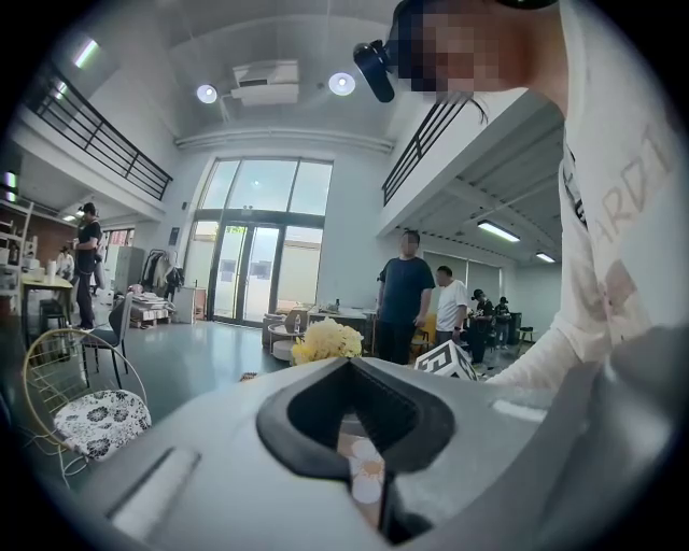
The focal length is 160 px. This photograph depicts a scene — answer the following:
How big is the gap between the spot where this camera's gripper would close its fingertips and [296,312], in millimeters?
2501

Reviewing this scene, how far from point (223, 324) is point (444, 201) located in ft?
16.019

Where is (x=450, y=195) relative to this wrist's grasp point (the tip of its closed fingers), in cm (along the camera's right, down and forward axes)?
(148.8, -122.0, 184.0)

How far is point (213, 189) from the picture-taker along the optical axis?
10.899ft

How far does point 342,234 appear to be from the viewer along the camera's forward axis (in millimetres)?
3402

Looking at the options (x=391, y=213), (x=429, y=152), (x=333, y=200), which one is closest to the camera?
(x=429, y=152)

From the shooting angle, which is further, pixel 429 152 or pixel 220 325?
pixel 220 325

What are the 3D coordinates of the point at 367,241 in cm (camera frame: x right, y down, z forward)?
(46.8, -75.8, 344.2)

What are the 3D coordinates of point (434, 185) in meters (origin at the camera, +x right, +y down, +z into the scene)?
(1.048, -1.082, 1.642)

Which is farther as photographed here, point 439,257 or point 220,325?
point 439,257

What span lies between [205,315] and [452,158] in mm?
5156

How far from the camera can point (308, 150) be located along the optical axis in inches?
129.93

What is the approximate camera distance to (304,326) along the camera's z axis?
218.9cm

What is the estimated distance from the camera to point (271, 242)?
343.2cm

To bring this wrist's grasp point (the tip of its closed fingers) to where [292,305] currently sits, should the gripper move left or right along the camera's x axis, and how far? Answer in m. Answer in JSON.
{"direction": "left", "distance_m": 1.165}

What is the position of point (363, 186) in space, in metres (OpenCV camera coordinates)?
(0.403, -2.096, 3.485)

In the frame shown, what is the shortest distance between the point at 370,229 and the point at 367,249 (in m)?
0.447

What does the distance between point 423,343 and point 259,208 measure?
466.8 cm

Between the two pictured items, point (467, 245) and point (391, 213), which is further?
point (467, 245)

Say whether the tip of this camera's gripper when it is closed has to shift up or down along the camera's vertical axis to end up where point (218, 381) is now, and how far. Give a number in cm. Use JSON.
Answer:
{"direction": "down", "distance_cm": 101.4}

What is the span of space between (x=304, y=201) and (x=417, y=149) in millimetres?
2589

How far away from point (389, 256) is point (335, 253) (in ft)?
3.845

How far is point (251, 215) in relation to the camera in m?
3.367

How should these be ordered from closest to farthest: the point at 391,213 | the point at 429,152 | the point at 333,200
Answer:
the point at 429,152, the point at 391,213, the point at 333,200

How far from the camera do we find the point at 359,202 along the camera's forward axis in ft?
11.358

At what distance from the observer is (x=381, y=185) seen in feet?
11.560

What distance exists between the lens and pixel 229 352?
6.260 ft
